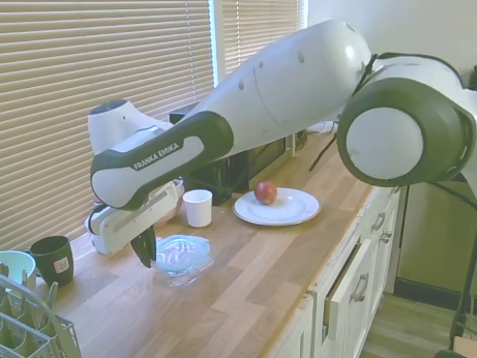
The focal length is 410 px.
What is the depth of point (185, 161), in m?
0.528
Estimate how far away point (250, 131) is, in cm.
50.2
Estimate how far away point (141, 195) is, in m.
0.586
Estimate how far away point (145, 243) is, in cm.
83.4
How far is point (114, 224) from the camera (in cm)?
74.7
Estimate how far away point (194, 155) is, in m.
0.519
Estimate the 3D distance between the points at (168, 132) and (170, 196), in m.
0.331
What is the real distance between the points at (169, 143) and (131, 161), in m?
0.069
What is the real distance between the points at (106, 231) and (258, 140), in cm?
35.6
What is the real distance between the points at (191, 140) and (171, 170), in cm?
5.6
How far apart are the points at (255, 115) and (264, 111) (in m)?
0.013
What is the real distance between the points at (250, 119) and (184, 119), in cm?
8.8
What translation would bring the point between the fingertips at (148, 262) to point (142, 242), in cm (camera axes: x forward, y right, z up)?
-5.0, -0.4, 4.5
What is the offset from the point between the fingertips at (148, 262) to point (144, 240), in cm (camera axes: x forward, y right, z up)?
-4.7, 0.0, 5.0
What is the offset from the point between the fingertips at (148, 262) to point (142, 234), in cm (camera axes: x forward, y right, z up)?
-5.7, -0.2, 6.3
